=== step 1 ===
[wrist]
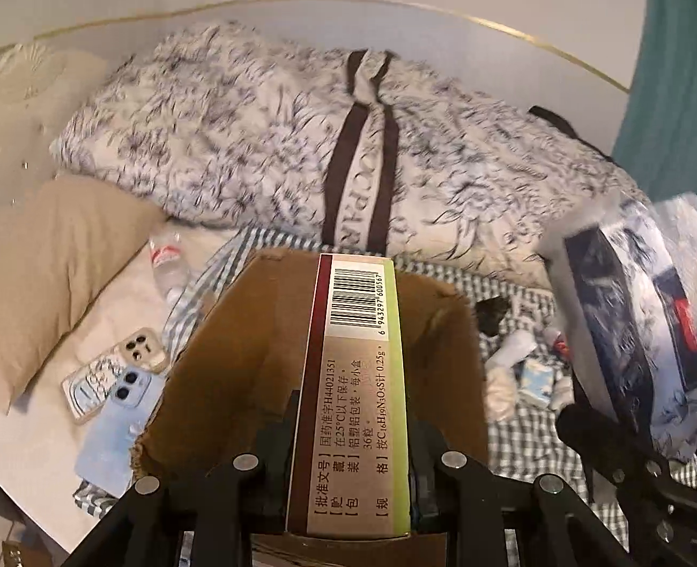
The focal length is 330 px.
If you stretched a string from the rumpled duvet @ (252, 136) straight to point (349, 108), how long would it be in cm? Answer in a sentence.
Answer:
distance from the rumpled duvet @ (252, 136) to point (349, 108) is roughly 20.5 centimetres
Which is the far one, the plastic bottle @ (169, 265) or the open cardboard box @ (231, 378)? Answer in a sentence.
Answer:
Measured from the camera, the farther of the plastic bottle @ (169, 265) and the open cardboard box @ (231, 378) is the plastic bottle.
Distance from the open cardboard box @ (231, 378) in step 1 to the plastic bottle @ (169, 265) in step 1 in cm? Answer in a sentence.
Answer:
From the plastic bottle @ (169, 265) in step 1 to the open cardboard box @ (231, 378) in step 1 it is 27.1 centimetres.
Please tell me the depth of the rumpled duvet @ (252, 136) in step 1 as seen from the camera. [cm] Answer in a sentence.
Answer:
Seen from the camera, the rumpled duvet @ (252, 136) in step 1 lies at a depth of 56.2 centimetres.
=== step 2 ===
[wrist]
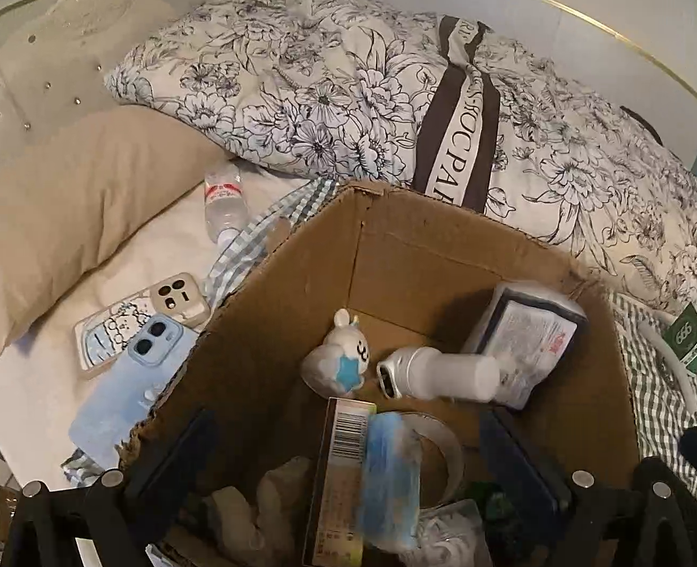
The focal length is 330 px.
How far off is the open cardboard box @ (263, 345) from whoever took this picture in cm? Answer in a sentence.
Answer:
Relative to the camera, the open cardboard box @ (263, 345) sits at a depth of 18.6 centimetres.
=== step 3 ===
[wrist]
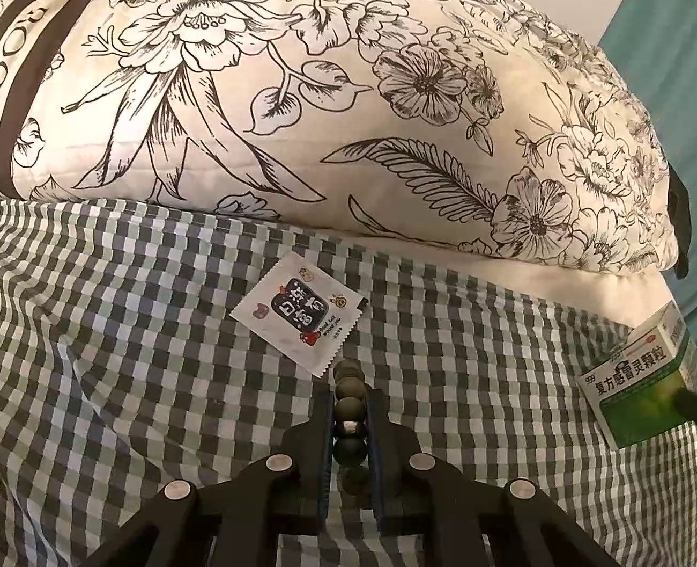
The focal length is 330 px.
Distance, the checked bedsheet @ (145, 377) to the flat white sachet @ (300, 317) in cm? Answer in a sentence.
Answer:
In the real scene, the checked bedsheet @ (145, 377) and the flat white sachet @ (300, 317) are separated by 9.9 centimetres, point to point.
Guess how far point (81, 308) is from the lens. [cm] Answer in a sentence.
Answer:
Point (81, 308) lies at roughly 15.8 centimetres from the camera.
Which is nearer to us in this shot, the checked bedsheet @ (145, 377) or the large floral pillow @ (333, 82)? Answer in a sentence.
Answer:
Comparing the checked bedsheet @ (145, 377) and the large floral pillow @ (333, 82), the smaller distance from the camera belongs to the checked bedsheet.
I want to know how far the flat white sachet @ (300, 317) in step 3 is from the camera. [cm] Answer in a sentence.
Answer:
Relative to the camera, the flat white sachet @ (300, 317) in step 3 sits at a depth of 19.6 centimetres.
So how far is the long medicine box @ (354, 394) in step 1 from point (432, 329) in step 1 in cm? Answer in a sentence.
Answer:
Between the long medicine box @ (354, 394) in step 1 and point (432, 329) in step 1, the distance is 28.1 centimetres.
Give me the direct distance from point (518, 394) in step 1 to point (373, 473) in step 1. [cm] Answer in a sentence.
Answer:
The estimated distance from point (373, 473) in step 1 to point (518, 394) in step 1 is 41.4 centimetres.
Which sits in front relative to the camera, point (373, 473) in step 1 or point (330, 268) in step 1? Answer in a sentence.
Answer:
Comparing point (373, 473) in step 1 and point (330, 268) in step 1, the smaller distance from the camera belongs to point (373, 473) in step 1.
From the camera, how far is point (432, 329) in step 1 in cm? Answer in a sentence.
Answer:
From where the picture was taken, point (432, 329) in step 1 is about 35.2 centimetres away.
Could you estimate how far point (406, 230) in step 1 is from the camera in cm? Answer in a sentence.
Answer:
The distance between the lens and point (406, 230) in step 1 is 55.9 centimetres.
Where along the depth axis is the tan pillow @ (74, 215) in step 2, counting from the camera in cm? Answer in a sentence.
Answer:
In camera coordinates, the tan pillow @ (74, 215) in step 2 has a depth of 31.1 centimetres.
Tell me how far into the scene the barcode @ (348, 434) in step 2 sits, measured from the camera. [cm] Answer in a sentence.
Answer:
The estimated depth of the barcode @ (348, 434) in step 2 from the camera is 17.5 centimetres.
